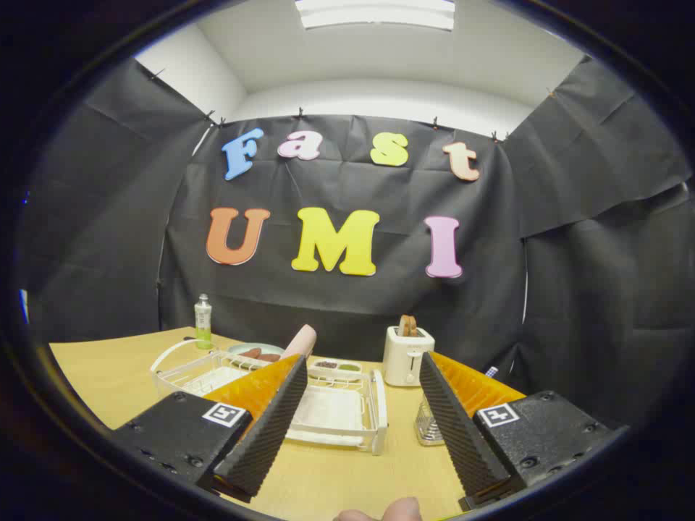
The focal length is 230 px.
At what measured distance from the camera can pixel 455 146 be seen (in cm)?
98.1

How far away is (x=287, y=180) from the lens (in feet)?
3.18

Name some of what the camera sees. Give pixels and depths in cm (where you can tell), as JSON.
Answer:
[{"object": "pale pink plate", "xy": [300, 340]}, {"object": "small divided dish", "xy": [335, 367]}, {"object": "white toaster", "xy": [405, 356], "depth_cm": 52.2}, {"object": "white dish rack", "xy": [335, 412], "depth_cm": 34.6}, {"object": "larger white wire basket", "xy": [187, 368]}, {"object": "wooden table", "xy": [107, 376]}]

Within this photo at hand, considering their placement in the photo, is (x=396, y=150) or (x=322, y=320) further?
(x=396, y=150)

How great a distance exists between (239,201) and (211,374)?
834 mm

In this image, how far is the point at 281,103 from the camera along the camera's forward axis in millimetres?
1135

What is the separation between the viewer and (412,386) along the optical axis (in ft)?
1.64

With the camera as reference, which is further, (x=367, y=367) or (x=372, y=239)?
(x=372, y=239)

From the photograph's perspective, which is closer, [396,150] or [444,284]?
[444,284]

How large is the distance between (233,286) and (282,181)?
56.5 centimetres

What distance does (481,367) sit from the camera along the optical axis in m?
0.79

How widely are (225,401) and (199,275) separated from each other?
3.409ft

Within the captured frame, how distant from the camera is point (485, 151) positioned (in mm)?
963

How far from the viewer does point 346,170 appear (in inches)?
38.53

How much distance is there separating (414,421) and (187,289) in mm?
1061

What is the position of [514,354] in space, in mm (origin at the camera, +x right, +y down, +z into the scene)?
(745, 488, 766)

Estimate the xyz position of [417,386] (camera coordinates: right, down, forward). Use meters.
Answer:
(0.173, 0.371, 0.497)

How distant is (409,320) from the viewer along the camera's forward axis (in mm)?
617
